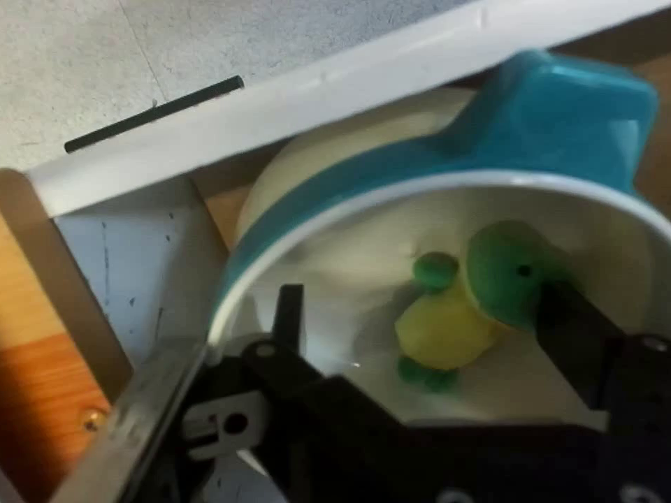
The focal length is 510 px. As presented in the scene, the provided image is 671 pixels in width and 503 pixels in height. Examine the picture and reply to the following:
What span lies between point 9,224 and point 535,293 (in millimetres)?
133

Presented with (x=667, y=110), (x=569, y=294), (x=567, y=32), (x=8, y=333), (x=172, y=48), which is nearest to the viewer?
(x=567, y=32)

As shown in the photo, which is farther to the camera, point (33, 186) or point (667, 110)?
point (667, 110)

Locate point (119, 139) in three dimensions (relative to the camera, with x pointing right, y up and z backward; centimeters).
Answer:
(-4.5, 2.3, -10.8)

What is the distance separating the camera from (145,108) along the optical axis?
67.6 centimetres

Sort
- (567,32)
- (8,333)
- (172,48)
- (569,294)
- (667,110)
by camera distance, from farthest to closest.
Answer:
(172,48)
(667,110)
(569,294)
(8,333)
(567,32)

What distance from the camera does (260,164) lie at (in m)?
0.183

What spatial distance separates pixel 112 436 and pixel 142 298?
6.3 centimetres

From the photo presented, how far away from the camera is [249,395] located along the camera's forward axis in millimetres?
101

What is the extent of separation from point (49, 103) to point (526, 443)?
0.769 meters

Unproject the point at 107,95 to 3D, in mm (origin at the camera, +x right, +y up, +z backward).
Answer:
(-298, 205, -677)

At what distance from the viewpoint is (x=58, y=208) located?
11.6 centimetres

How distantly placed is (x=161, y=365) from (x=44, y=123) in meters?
0.724

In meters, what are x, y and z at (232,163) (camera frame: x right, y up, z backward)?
(-0.037, 0.032, -0.185)

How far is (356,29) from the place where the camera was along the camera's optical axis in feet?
2.006

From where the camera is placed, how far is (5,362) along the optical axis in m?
0.119

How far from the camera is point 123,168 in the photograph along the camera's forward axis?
4.28 inches

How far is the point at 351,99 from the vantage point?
0.318ft

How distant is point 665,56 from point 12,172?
18.1 centimetres

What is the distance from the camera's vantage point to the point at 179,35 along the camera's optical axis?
63.8cm

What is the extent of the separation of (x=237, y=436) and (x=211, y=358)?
2.1 centimetres

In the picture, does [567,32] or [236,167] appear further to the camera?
[236,167]

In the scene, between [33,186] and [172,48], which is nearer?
[33,186]
